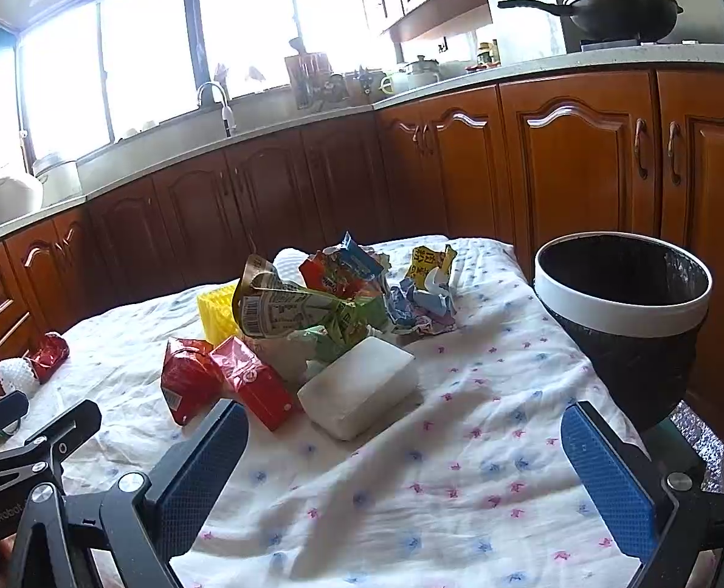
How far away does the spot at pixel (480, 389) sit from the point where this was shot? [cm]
Around 25.1 cm.
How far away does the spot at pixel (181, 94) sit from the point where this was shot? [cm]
Around 186.3 cm.
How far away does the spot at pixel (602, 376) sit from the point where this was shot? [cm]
Around 27.4 cm.
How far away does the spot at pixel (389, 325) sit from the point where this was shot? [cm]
Around 36.7 cm.
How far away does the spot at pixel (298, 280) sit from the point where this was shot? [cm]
Around 41.4 cm.
